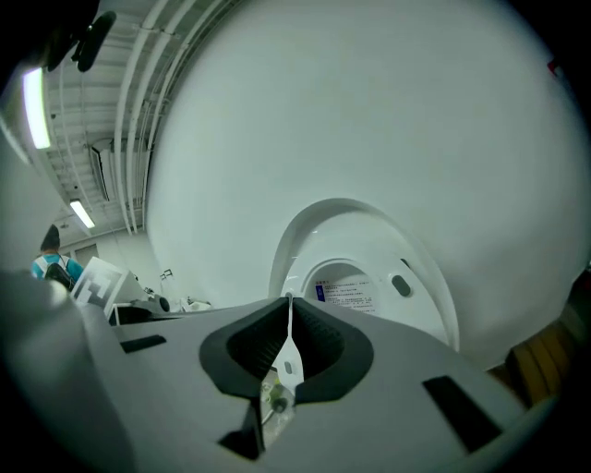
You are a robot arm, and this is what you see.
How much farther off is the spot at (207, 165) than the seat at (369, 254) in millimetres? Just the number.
275
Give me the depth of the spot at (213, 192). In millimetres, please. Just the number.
539
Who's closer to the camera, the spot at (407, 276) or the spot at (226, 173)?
spot at (407, 276)
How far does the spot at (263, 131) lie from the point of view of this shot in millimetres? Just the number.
380
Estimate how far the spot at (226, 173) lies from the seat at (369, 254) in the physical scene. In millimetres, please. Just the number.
543
